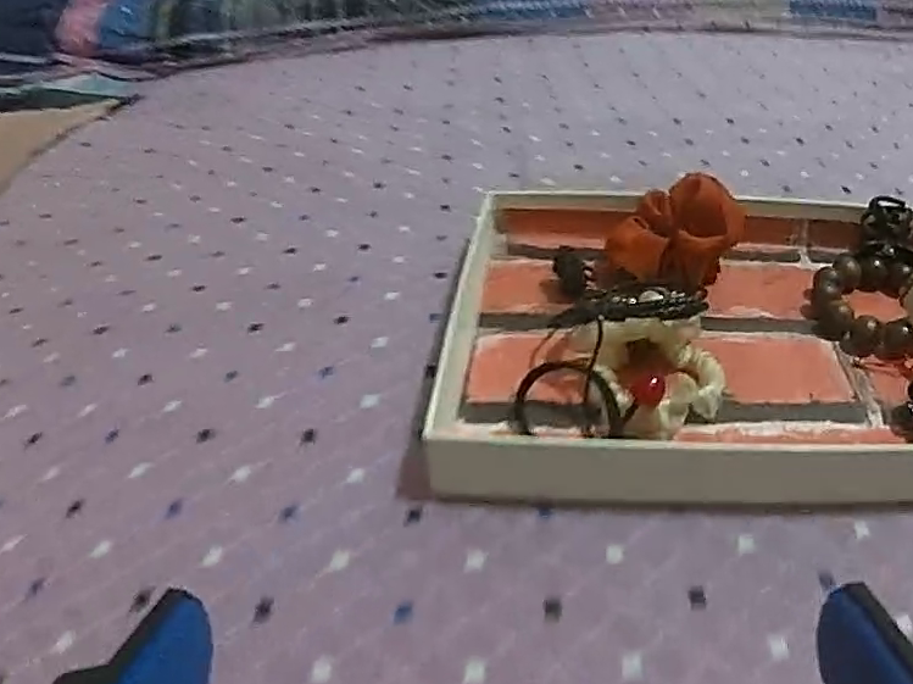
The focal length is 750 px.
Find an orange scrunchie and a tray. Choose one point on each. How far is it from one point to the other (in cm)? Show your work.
Orange scrunchie: at (674, 239), depth ≈ 40.6 cm
Tray: at (829, 421), depth ≈ 34.1 cm
Gap in the image plane ≈ 11.6 cm
Depth gap = 40.6 - 34.1 = 6.5 cm
Total distance = √(gap in the image plane² + depth gap²) = √(11.6² + 6.5²) = 13.3 cm
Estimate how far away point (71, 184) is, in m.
0.648
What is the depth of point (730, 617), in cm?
25.6
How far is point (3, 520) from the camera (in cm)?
29.8
